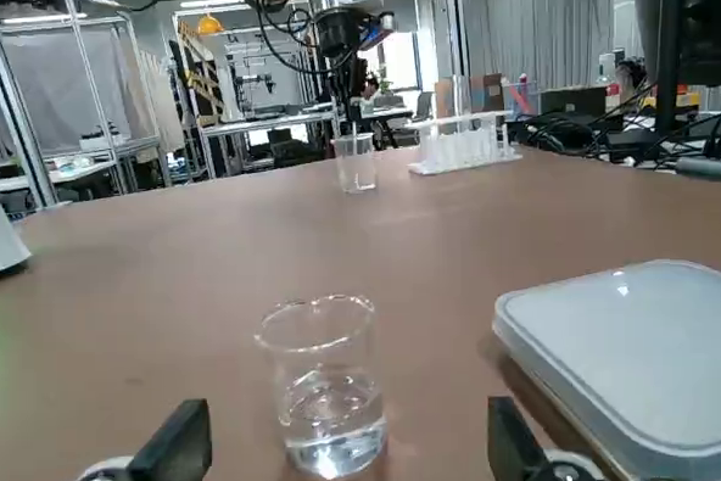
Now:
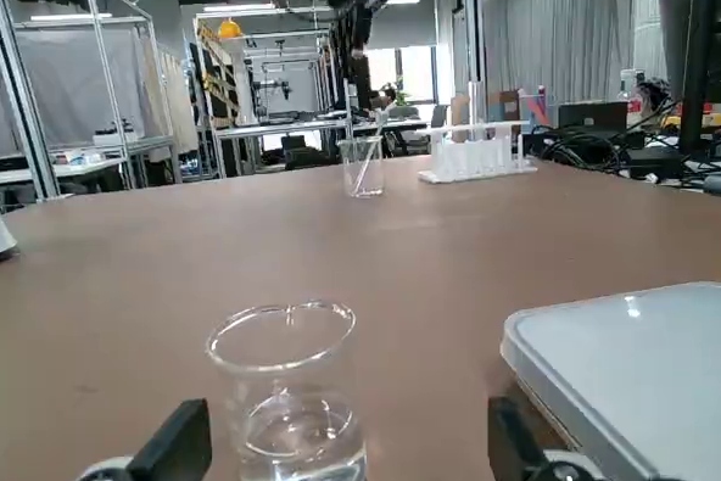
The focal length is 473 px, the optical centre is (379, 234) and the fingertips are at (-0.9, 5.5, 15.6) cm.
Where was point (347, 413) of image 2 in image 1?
[369, 385]
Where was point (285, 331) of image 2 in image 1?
[313, 320]
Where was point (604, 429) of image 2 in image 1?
[592, 397]
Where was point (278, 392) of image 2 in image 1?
[311, 370]
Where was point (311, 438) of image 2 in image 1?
[339, 407]
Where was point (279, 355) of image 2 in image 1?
[311, 339]
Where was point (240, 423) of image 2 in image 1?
[282, 395]
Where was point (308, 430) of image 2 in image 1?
[336, 400]
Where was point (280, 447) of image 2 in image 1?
[316, 414]
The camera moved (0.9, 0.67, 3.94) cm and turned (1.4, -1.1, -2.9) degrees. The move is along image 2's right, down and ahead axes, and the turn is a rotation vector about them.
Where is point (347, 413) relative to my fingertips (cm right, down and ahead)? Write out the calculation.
Same point in image 1: (369, 385)
Lens distortion: small
Corrected for the turn = (369, 385) rotated by (-1.4, 1.1, 2.9) degrees = (370, 397)
Disparity in x = 370 - 347 = 23 px
Pixels from centre = 370 - 379 = -9 px
Depth = (focal length * move right - pixels from centre * move ahead) / disparity = (473 * 0.9 - (-9) * 3.94) / 23 = (425.7 - (-35.46)) / 23 = 461.16 / 23 = 20.1 cm
Right of the camera = (x - centre x) * depth / focal length = (347 - 379) * 20.1 / 473 = -1.4 cm
Down from the camera = (y - centre y) * depth / focal length = (413 - 234) * 20.1 / 473 = 7.6 cm
From the fingertips = (right, down, depth) - fingertips = (-1.4, 7.6, 20.1) - (-0.9, 5.5, 15.6) = (-0.5, 2.1, 4.5) cm
Between the fingers? no
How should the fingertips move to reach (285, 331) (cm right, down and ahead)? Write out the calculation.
Same point in image 1: (313, 320)
Lens distortion: small
Corrected for the turn = (313, 320) rotated by (-1.4, 1.1, 2.9) degrees = (317, 329)
Disparity in x = 317 - 285 = 32 px
Pixels from centre = 317 - 379 = -62 px
Depth = (focal length * move right - pixels from centre * move ahead) / disparity = (473 * 0.9 - (-62) * 3.94) / 32 = (425.7 - (-244.28)) / 32 = 669.98 / 32 = 20.9 cm
Right of the camera = (x - centre x) * depth / focal length = (285 - 379) * 20.9 / 473 = -4.2 cm
Down from the camera = (y - centre y) * depth / focal length = (331 - 234) * 20.9 / 473 = 4.3 cm
From the fingertips = (right, down, depth) - fingertips = (-4.2, 4.3, 20.9) - (-0.9, 5.5, 15.6) = (-3.3, -1.2, 5.3) cm
Between the fingers? no
